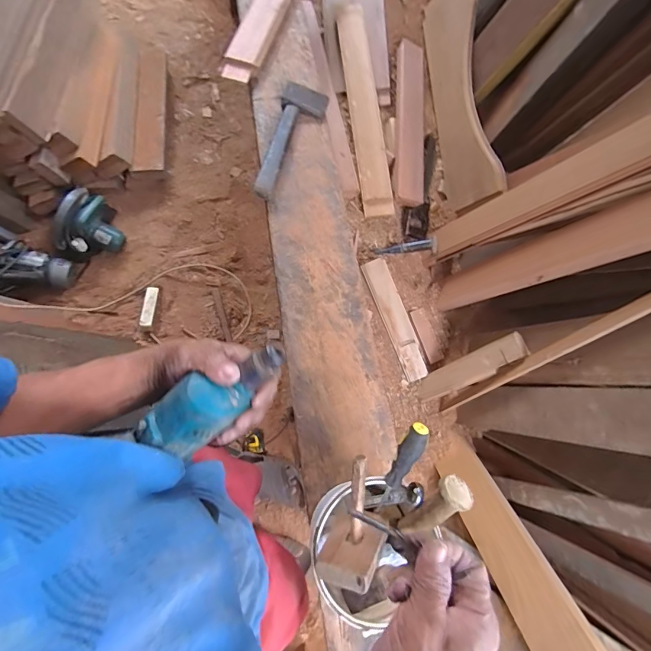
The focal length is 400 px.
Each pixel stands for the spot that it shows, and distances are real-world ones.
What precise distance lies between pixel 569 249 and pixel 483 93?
700 millimetres

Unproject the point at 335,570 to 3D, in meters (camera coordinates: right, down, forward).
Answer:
(0.012, 0.307, 0.505)

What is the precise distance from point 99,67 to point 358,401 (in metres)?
1.709

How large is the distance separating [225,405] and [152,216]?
55.29 inches

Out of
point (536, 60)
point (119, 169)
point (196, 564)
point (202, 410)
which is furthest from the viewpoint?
point (119, 169)

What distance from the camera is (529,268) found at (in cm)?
86.5

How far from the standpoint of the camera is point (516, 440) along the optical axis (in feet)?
3.525

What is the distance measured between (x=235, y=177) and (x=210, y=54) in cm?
75.2

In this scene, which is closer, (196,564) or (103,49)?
(196,564)

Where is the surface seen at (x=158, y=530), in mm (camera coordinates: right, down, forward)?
(-139, 171, 336)

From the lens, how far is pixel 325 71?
4.195 ft

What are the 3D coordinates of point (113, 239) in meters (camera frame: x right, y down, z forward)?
(-0.777, -0.314, 1.479)

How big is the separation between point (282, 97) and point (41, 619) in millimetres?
1051

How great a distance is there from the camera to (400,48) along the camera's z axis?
131.1 cm

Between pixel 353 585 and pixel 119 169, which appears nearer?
pixel 353 585

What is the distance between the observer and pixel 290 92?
978mm

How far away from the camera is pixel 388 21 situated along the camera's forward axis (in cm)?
132.4

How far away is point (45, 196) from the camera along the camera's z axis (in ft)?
4.922

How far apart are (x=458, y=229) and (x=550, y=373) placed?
0.435 metres

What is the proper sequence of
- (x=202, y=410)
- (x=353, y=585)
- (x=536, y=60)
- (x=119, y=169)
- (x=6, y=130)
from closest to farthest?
1. (x=202, y=410)
2. (x=353, y=585)
3. (x=536, y=60)
4. (x=6, y=130)
5. (x=119, y=169)

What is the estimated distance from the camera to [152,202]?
1.596 meters

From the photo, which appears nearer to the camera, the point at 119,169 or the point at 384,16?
the point at 384,16

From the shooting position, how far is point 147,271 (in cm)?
149.8
